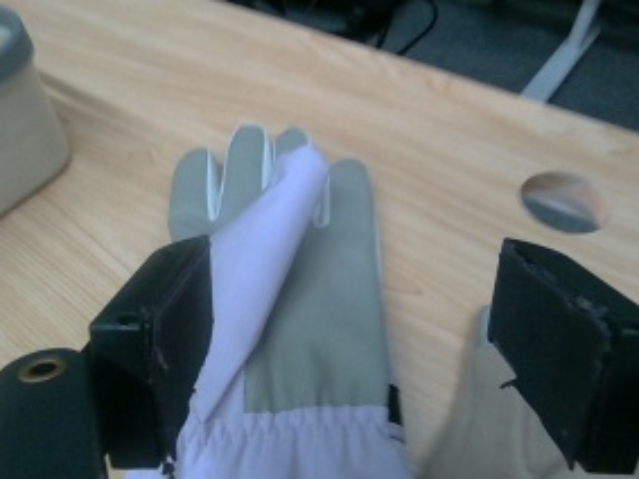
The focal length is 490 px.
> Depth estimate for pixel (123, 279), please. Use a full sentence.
The estimated depth of pixel (123, 279) from the camera is 260 mm.
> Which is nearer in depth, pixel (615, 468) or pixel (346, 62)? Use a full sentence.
Comparing pixel (615, 468) with pixel (346, 62), the nearer to the camera is pixel (615, 468).
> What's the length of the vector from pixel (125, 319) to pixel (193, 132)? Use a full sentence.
A straight line from pixel (125, 319) to pixel (193, 132) would be 289 mm long.
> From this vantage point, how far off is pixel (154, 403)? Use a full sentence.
Looking through the camera, pixel (154, 403) is about 68 mm away.
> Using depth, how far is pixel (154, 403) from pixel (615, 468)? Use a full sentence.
Taking depth into account, pixel (154, 403) and pixel (615, 468) are 67 mm apart.
